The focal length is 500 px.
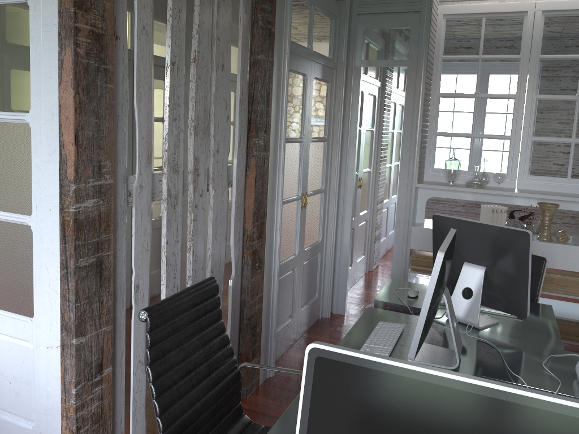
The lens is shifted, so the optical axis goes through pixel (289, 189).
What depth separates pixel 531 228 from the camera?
3753mm

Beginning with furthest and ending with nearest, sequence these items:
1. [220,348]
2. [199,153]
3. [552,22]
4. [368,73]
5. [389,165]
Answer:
[389,165] > [368,73] > [552,22] > [199,153] > [220,348]

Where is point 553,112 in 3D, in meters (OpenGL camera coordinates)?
(2.06, 0.60, -3.92)

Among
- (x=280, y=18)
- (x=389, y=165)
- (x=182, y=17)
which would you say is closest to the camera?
(x=182, y=17)

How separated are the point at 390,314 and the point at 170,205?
1172mm

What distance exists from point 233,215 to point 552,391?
1.65 metres

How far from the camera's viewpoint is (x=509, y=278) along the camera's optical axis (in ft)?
7.43

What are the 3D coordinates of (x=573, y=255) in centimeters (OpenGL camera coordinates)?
(206, -49, -364)

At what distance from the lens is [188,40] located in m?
4.54

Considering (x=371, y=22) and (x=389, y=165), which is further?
(x=389, y=165)

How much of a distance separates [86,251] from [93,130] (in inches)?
16.1

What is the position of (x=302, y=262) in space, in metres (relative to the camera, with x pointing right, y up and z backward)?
(0.10, -0.55, -3.76)

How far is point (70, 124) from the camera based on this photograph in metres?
1.59

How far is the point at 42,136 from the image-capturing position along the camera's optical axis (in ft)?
6.64

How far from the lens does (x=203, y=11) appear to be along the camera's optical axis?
2261 mm

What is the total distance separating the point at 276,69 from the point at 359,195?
2.43 meters

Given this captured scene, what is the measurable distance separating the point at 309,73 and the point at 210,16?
4.31 feet

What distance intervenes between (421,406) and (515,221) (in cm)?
341

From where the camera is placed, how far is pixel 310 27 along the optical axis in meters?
3.49

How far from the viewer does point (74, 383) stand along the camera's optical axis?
1.70m

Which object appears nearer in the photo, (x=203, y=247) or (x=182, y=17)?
(x=182, y=17)

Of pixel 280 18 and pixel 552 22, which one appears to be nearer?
pixel 280 18

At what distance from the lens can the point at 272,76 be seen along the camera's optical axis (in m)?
2.88
